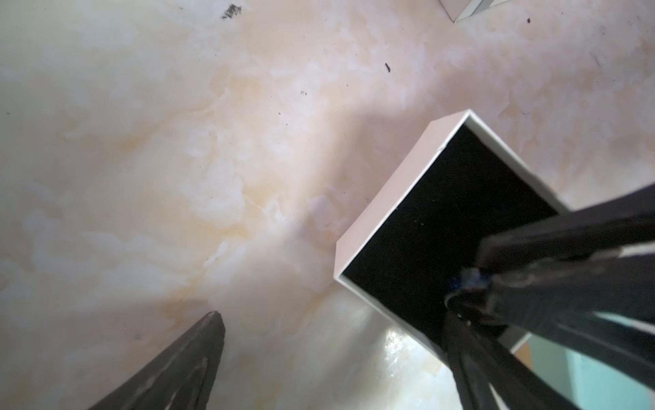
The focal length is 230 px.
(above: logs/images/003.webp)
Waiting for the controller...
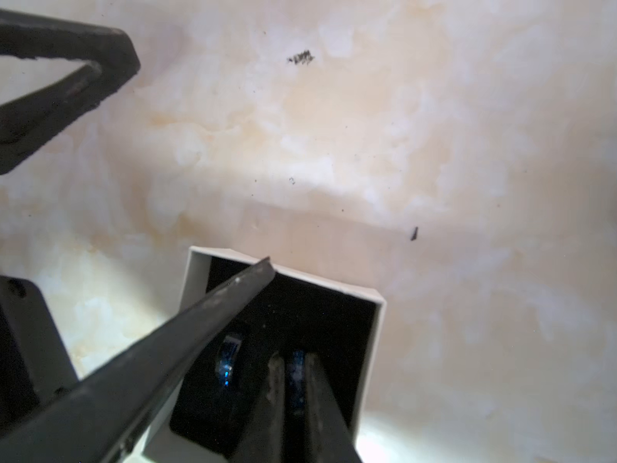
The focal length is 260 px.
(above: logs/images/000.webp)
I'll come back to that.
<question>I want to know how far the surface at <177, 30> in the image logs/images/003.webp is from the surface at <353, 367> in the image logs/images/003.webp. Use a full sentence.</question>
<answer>A straight line from the surface at <177, 30> in the image logs/images/003.webp to the surface at <353, 367> in the image logs/images/003.webp would be 0.184 m long.</answer>
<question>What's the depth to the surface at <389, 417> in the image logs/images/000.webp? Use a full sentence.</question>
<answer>From where the picture was taken, the surface at <389, 417> in the image logs/images/000.webp is about 0.114 m away.</answer>
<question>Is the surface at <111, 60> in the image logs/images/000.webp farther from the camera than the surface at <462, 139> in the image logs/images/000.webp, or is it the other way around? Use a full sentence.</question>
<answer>From the camera's viewpoint, the farther of the surface at <111, 60> in the image logs/images/000.webp and the surface at <462, 139> in the image logs/images/000.webp is the surface at <462, 139> in the image logs/images/000.webp.</answer>
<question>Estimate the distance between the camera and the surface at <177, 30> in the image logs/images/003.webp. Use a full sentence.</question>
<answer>The camera's distance to the surface at <177, 30> in the image logs/images/003.webp comes out to 0.121 m.</answer>
